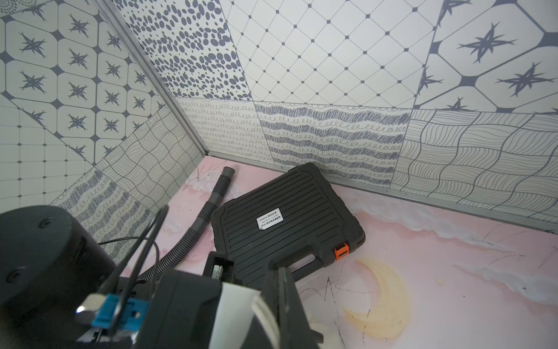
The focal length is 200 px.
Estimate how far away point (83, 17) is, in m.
0.535
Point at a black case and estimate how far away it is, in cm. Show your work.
Position in the image: (318, 226)
Edges: (262, 185), (307, 274)
Span in pixels = sqrt((307 - 262)^2 + (274 - 185)^2) = 100 px
Real span ≈ 26.8 cm
Depth = focal length * real span / span in pixels = 200 * 26.8 / 100 = 53.6 cm
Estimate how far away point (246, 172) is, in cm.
79.4
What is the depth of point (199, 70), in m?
0.605
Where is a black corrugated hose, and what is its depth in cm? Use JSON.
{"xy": [177, 253], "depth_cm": 59.6}
